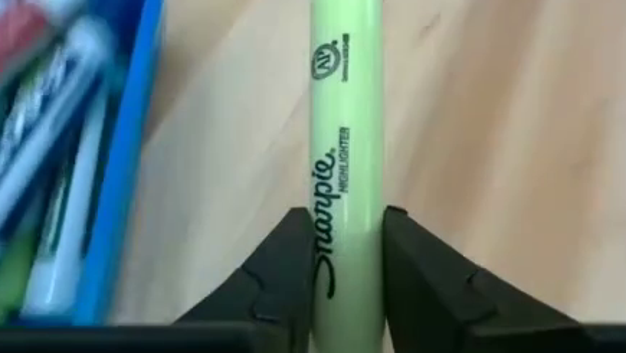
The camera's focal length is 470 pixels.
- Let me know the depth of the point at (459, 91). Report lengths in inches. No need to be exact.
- Approximately 8 in.
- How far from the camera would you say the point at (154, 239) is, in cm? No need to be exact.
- Approximately 16 cm.
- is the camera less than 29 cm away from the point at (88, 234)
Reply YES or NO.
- YES.
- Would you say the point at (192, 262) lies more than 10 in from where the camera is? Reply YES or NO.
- NO.
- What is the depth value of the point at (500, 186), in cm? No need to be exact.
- Approximately 18 cm.
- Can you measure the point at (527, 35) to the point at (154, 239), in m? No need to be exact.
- Approximately 0.18 m.
